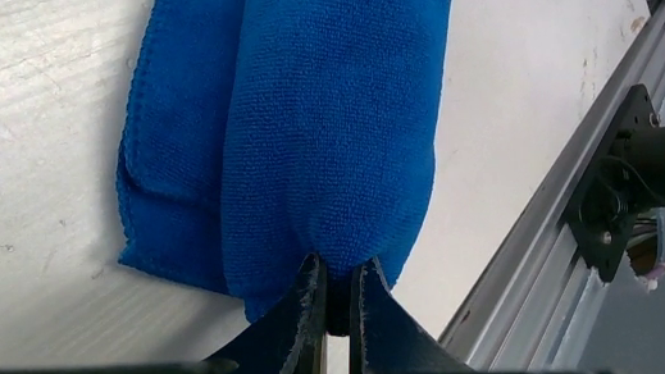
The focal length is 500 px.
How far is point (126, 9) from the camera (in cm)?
15.6
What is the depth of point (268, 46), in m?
0.14
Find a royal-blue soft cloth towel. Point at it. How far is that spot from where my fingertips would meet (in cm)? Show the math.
Where the fingertips would meet: at (342, 261), depth ≈ 14.8 cm
Royal-blue soft cloth towel: at (279, 138), depth ≈ 13.5 cm
Forward = object depth - fingertip depth = 13.5 - 14.8 = -1.3 cm
Right of the fingertips ≈ -1.6 cm
Down from the fingertips ≈ -3.5 cm
Distance = √(forward² + right² + down²) = √((-1.3)² + (-1.6)² + (-3.5)²) = 4.1 cm
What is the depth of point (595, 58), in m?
0.40
